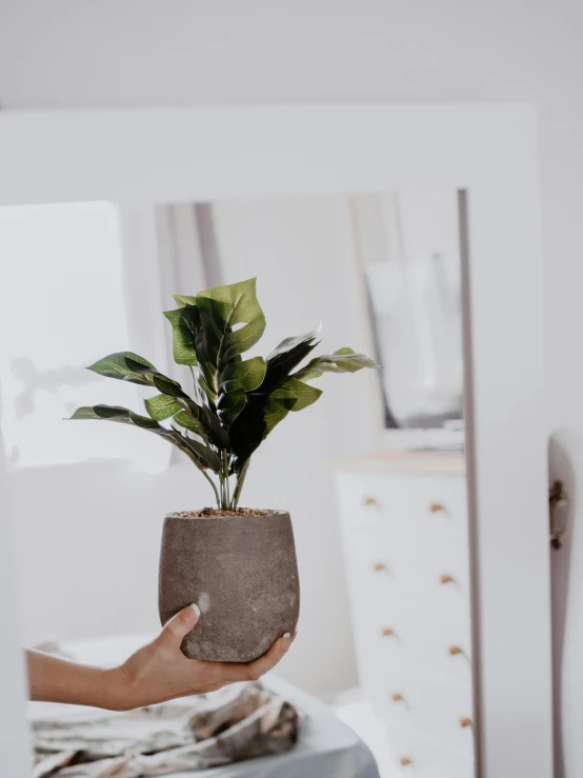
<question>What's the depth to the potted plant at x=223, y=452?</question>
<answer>132.9 centimeters from the camera.</answer>
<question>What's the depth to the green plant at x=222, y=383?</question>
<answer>131.9 centimeters from the camera.</answer>
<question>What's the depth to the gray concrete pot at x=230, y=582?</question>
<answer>129.4 centimeters from the camera.</answer>
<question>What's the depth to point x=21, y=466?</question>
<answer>132.8 centimeters from the camera.</answer>
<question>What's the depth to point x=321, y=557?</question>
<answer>137.8 centimeters from the camera.</answer>
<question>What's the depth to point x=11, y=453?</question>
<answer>132.8 centimeters from the camera.</answer>
